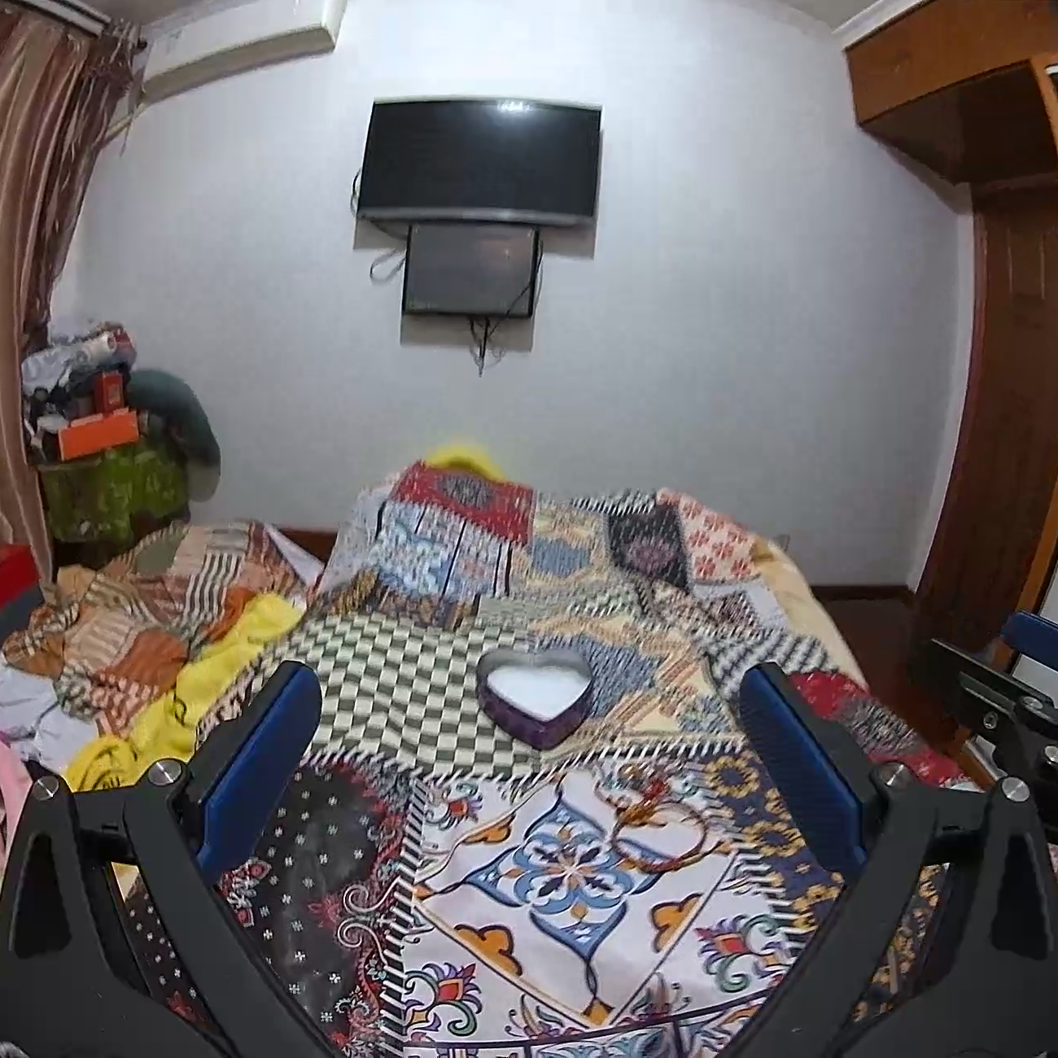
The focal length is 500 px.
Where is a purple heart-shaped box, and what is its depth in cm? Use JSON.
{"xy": [521, 725], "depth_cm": 36.9}
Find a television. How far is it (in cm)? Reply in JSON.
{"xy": [439, 159], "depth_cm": 121.2}
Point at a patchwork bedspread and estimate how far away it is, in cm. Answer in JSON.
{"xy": [444, 887], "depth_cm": 22.9}
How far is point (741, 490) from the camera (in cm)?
171.7
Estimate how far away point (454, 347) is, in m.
1.50
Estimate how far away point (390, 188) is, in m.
1.23
